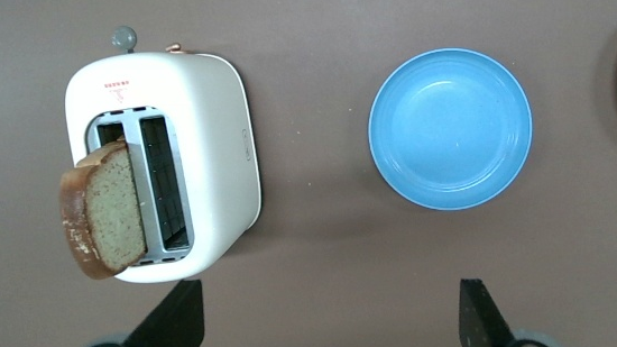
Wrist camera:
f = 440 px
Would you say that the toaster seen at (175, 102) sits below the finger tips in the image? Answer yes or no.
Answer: No.
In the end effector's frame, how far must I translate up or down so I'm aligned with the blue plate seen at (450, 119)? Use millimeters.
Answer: Up by 34 millimeters.
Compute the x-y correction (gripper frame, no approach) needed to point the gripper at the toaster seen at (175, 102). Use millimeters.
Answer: Left by 160 millimeters / up by 61 millimeters.
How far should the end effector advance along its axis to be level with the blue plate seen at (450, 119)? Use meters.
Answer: 0.386 meters.
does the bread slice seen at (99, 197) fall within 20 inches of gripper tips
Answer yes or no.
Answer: Yes.
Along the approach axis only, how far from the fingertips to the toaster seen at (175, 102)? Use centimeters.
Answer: 24.1 centimeters.
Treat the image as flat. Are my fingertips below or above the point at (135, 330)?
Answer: Above.
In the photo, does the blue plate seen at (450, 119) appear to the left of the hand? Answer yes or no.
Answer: No.
